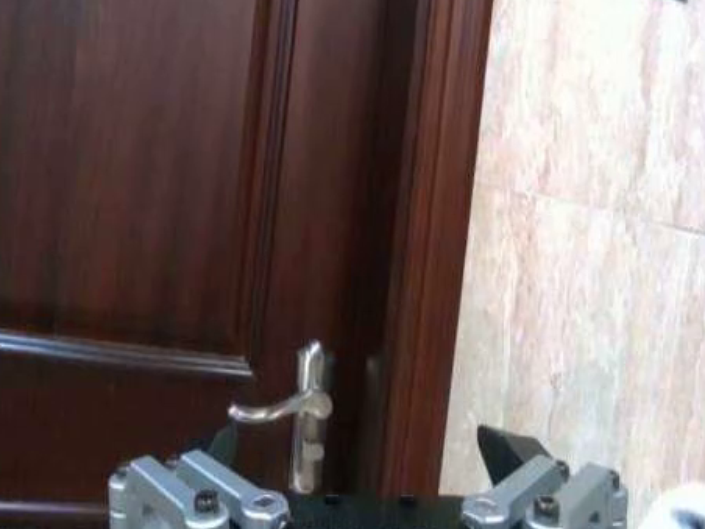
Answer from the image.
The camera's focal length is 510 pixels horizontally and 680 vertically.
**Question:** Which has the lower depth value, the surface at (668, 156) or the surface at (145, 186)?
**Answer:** the surface at (145, 186)

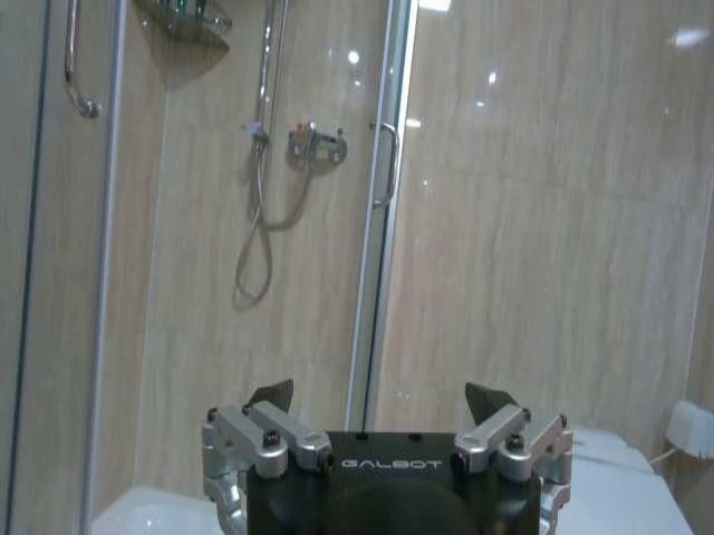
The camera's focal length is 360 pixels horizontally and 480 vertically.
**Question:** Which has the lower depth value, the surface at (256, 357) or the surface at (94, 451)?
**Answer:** the surface at (94, 451)

